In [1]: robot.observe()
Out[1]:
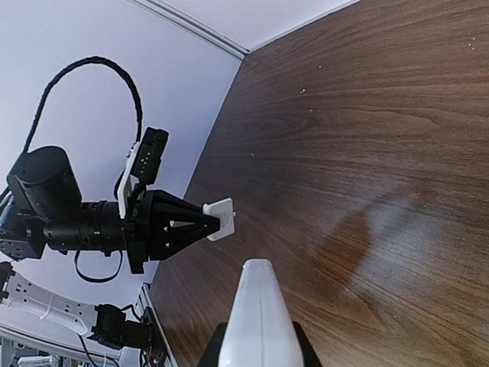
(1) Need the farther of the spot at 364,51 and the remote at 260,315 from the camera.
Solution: The spot at 364,51, by depth.
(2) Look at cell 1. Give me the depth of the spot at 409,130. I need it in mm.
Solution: That's 263 millimetres.
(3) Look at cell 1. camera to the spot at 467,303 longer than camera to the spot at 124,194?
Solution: No
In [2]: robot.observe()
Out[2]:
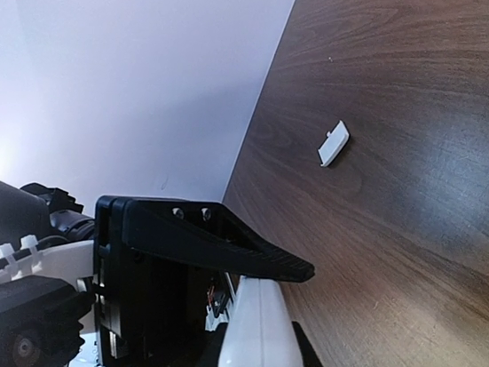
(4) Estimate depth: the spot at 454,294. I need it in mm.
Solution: Around 154 millimetres.
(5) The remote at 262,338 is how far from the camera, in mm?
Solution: It's about 70 millimetres away.
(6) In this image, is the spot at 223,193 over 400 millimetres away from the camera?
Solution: Yes
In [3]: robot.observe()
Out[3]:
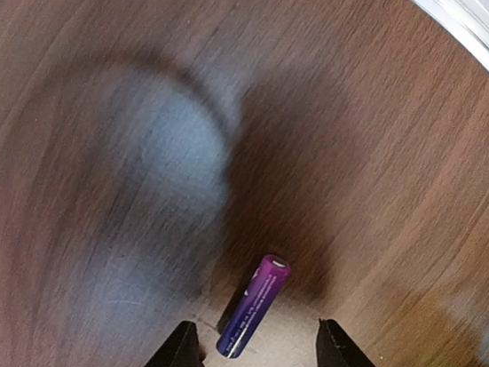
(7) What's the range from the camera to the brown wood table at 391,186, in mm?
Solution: About 99 millimetres from the camera.
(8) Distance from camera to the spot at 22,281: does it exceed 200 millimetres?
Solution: No
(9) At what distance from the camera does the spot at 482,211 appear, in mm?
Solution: 100 millimetres from the camera.
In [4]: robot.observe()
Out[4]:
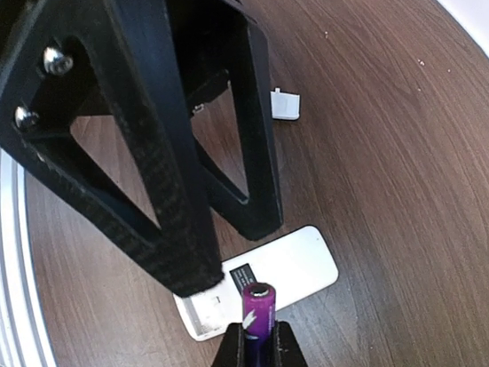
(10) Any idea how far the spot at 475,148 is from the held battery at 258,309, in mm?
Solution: I get 364 millimetres.
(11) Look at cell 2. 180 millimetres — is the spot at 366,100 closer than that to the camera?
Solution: No
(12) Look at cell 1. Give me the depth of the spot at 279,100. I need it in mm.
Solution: Around 517 millimetres.
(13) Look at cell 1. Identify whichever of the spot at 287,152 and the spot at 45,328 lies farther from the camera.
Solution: The spot at 45,328 is more distant.
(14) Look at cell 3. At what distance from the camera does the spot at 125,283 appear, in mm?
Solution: It's 107 millimetres away.
